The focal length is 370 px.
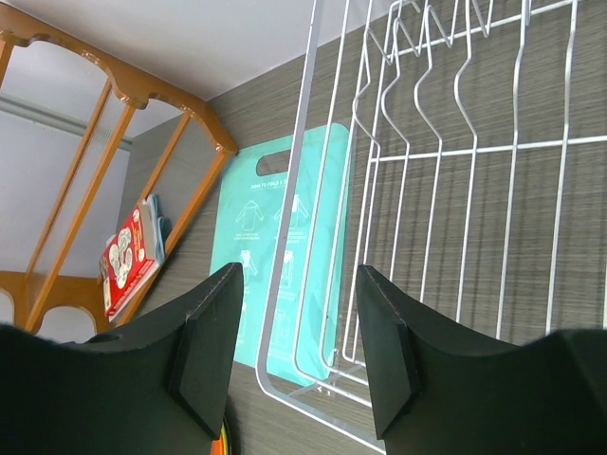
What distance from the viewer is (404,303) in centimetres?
9.9

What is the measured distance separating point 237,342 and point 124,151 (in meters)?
0.61

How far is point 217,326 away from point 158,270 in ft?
1.91

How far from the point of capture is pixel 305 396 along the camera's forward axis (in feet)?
1.31

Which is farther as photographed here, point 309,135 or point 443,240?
point 309,135

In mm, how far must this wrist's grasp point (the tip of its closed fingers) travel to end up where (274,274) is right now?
152

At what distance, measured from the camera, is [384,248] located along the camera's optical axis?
36.6 centimetres

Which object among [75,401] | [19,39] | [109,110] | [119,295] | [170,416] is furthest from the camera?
[119,295]

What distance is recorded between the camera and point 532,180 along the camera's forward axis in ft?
0.94

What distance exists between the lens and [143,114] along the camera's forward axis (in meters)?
0.76

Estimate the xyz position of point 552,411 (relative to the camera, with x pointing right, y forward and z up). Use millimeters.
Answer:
(24, 36, -18)

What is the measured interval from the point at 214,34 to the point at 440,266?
408 millimetres

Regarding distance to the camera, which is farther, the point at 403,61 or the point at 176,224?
the point at 176,224

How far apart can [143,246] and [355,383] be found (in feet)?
1.49

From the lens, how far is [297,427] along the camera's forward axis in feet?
1.31

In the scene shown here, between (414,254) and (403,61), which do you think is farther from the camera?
(403,61)

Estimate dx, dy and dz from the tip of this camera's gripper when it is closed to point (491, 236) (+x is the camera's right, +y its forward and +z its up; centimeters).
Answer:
(15.4, 15.0, 1.0)

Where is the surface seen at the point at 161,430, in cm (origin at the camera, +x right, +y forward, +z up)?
(-2.8, 7.2, -4.0)

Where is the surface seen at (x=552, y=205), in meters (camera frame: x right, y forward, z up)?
(0.184, 0.274, 0.016)

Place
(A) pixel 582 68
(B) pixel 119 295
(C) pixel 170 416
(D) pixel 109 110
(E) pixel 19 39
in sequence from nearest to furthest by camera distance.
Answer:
(C) pixel 170 416 → (A) pixel 582 68 → (E) pixel 19 39 → (D) pixel 109 110 → (B) pixel 119 295

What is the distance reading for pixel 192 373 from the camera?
0.08 metres

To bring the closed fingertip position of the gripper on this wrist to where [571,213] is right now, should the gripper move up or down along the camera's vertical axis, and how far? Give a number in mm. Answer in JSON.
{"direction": "up", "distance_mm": 28}

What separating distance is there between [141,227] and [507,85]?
1.970 feet

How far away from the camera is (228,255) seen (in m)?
0.54

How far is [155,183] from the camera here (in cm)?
71.8

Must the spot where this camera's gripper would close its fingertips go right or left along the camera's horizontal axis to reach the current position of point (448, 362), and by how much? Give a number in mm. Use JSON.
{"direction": "right", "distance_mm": 23}

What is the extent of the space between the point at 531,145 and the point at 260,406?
39.5cm
